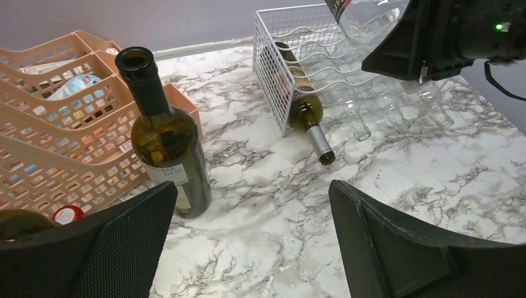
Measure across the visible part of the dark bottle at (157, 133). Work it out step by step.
Physical size ~ 6.8 cm
Endpoints: (133, 148), (189, 116)
Size in pixels = sqrt((189 - 133)**2 + (148 - 116)**2) = 64 px
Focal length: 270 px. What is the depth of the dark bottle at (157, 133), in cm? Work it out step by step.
Distance = focal length * physical size / size in pixels = 270 * 6.8 / 64 = 28.7 cm
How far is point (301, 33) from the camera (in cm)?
72.8
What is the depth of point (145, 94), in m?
0.230
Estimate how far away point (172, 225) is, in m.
0.431
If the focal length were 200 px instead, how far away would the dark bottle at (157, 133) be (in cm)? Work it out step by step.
Distance = focal length * physical size / size in pixels = 200 * 6.8 / 64 = 21.2 cm
